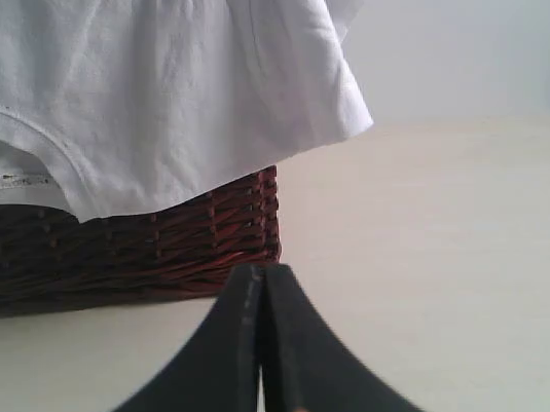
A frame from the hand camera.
> The basket at 107,248: nearer than 20 cm to the end effector's fingertips?
1. No 2. Yes
1
> After going 10 cm forward, am I still short of the T-shirt at 158,69?
1. No 2. Yes
2
> The gripper should point straight at the T-shirt at 158,69. How far must it move in each in-plane direction?
1. 6.3 cm to the left, then 1.6 cm up 2. 6.3 cm to the right, then 1.6 cm up
1
